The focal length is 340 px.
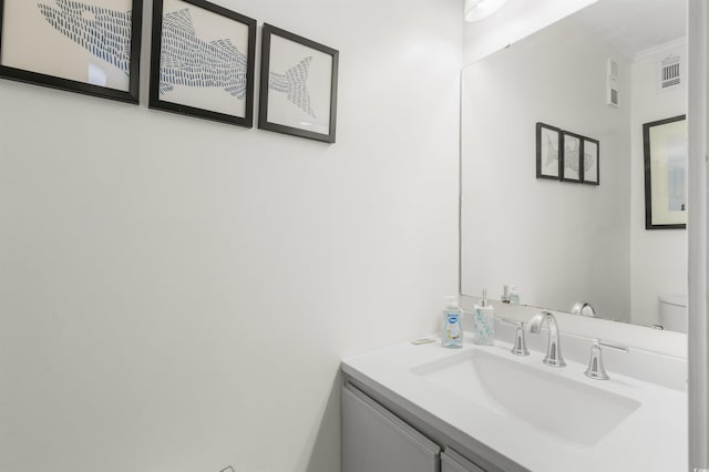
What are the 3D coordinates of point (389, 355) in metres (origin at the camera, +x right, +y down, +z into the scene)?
(0.12, 0.41, 1.18)

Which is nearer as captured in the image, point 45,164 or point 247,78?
point 45,164

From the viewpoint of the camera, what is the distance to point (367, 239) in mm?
1196

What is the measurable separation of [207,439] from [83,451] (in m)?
0.26

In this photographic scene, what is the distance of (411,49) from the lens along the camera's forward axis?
4.30 ft

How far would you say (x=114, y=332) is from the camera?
2.59 ft

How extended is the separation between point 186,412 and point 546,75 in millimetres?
1574

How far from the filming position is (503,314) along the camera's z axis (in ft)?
4.39

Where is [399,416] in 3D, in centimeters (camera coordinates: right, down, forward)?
(12, 49, 92)

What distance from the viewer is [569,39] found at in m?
1.15

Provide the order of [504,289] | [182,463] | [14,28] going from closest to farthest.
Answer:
[14,28] → [182,463] → [504,289]

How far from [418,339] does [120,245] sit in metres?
1.04

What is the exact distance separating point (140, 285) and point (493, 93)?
1402 mm

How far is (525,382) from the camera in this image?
3.51 ft

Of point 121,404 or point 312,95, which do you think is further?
point 312,95

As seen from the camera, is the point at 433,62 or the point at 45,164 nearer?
the point at 45,164

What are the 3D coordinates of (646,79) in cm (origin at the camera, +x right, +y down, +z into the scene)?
(84, -45, 98)

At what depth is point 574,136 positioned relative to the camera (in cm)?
115

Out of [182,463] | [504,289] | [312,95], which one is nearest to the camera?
[182,463]

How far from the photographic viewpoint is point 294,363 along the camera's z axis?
1.04 meters

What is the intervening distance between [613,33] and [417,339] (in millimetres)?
1214

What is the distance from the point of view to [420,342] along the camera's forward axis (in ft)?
4.26

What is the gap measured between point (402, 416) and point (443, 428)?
163mm
